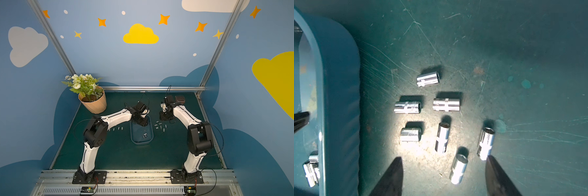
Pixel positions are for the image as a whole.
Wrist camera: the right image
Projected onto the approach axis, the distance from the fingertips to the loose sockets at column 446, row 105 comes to 3.0 inches.
